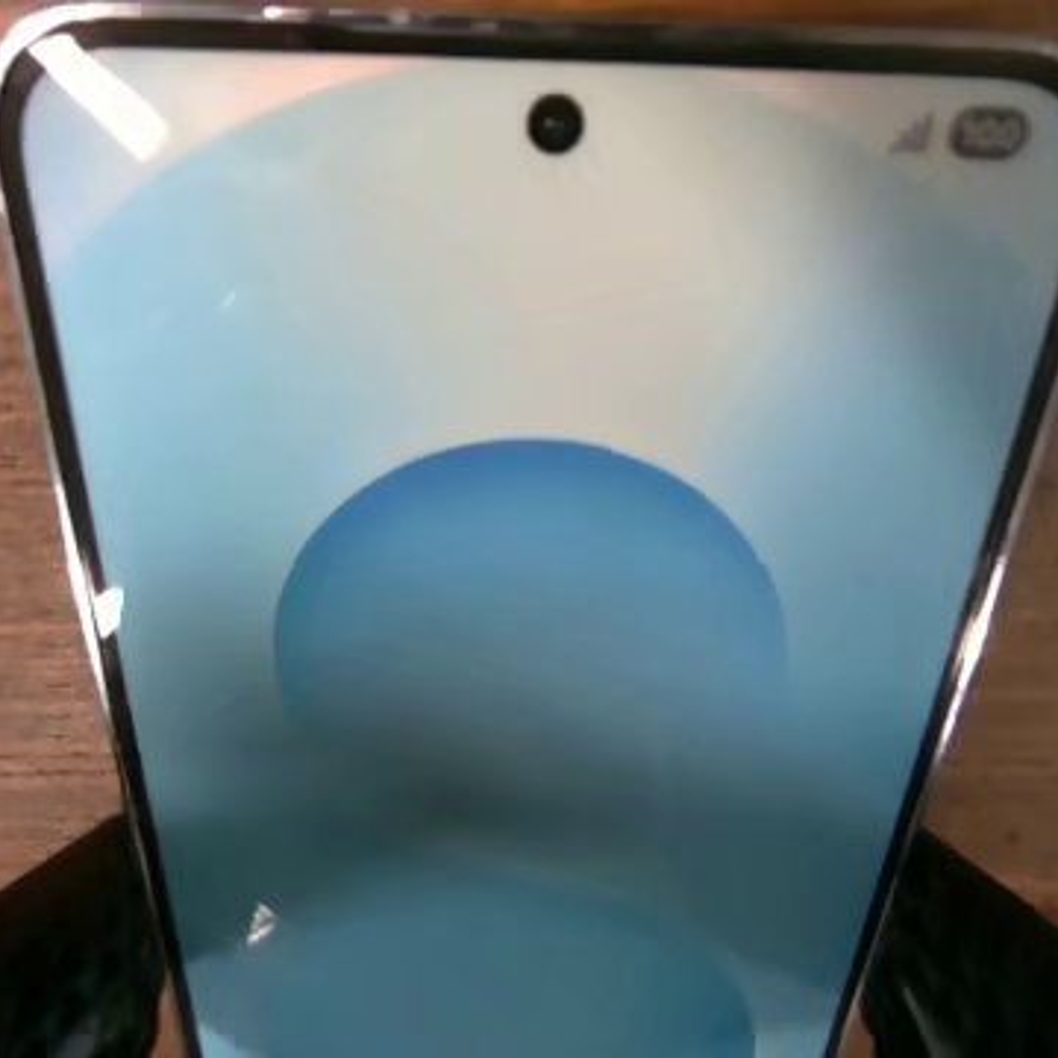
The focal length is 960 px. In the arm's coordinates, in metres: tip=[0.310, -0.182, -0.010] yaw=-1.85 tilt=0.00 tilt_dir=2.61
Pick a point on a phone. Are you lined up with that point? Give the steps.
Phone: pixel (553, 318)
Going straight down, the gripper lands at: (508, 869)
Error right in the picture ≈ 0.002 m
Error up in the picture ≈ 0.058 m
Picture right, in the arm's axes = (cos(yaw), sin(yaw)) = (cos(-1.85), sin(-1.85)) = (-0.276, -0.961)
Picture up, in the arm's axes = (-sin(yaw), cos(yaw)) = (0.961, -0.276)
Move = error right × picture right + error up × picture up = 0.002 × (-0.276, -0.961) + 0.058 × (0.961, -0.276) = (0.055, -0.018) m
Target = tip + move = (0.310, -0.182) + (0.055, -0.018) = (0.365, -0.200) m
Length of the move = √(0.055² + (-0.018)²) = 0.058 m
Lined up (within 0.02 m)? 0.058 ≥ 0.02, so no
